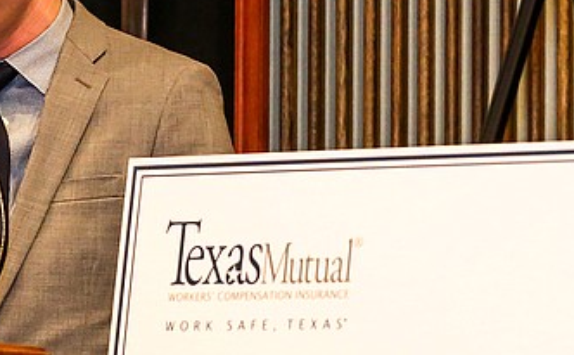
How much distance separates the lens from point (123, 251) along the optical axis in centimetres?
379

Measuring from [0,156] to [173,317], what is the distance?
1.38m

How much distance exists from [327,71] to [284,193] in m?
3.17

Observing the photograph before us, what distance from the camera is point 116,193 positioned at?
4.95 m

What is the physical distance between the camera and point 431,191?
3.56 meters

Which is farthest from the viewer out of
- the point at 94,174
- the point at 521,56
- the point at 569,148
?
the point at 521,56

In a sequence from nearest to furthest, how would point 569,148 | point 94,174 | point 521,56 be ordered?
1. point 569,148
2. point 94,174
3. point 521,56

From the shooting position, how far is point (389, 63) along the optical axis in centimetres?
679

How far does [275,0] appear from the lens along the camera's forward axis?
6873 mm

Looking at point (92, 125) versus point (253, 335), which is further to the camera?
point (92, 125)

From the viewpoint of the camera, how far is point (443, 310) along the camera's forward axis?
346 cm

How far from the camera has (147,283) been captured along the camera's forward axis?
3.75 m

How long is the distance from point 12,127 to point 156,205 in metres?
1.40

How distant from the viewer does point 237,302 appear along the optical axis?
11.9 ft

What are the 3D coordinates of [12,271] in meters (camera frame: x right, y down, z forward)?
(-0.37, 0.13, 4.76)

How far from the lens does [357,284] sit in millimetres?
3534

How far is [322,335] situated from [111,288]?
1.41m

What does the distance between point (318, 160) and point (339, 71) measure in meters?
3.17

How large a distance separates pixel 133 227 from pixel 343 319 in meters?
0.37

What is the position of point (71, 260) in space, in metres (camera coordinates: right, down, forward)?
(-0.30, 0.11, 4.82)

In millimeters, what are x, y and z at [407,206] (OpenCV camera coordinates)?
(123, 30, 3568)

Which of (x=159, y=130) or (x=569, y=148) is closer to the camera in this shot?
(x=569, y=148)

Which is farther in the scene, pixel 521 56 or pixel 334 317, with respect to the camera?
pixel 521 56
